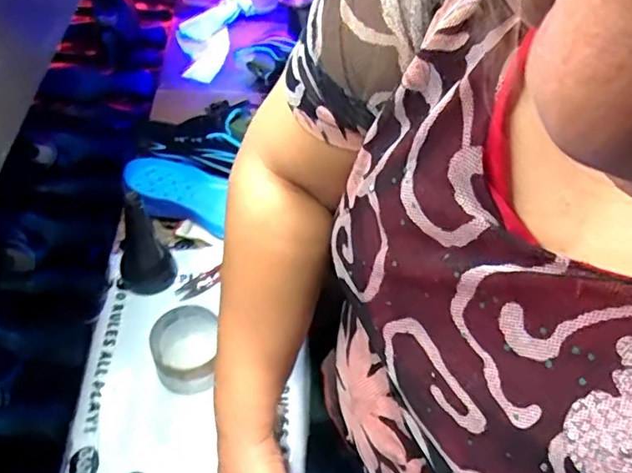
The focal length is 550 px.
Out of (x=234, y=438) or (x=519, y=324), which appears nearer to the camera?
(x=519, y=324)

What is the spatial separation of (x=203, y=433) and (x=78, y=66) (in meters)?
0.771

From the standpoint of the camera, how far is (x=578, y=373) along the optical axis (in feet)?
0.677

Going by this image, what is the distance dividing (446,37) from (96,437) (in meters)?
0.535

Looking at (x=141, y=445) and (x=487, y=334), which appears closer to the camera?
(x=487, y=334)

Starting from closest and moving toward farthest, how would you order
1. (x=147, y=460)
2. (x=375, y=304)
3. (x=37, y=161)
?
1. (x=375, y=304)
2. (x=147, y=460)
3. (x=37, y=161)

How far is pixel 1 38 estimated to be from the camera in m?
0.384

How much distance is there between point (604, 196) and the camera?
220 mm

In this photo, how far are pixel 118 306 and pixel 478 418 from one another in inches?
21.58

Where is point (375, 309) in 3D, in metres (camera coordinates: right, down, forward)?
(0.032, 0.039, 0.297)

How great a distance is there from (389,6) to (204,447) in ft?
1.588

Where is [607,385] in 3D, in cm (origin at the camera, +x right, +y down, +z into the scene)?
(10.6, 5.5, 19.8)

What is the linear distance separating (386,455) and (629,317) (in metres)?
0.252

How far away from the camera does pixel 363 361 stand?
0.416 meters

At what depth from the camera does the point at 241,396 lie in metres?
0.410

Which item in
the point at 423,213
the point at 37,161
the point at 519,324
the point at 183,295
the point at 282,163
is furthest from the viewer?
the point at 37,161

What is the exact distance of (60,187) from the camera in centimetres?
89.7

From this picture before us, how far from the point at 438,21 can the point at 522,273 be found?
118mm

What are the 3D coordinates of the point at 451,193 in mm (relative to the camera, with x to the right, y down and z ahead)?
(62, -20, 251)

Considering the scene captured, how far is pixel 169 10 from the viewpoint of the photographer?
149.1 centimetres

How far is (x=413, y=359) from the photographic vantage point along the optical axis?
275 millimetres

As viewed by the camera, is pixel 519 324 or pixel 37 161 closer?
pixel 519 324

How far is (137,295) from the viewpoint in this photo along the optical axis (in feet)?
2.302
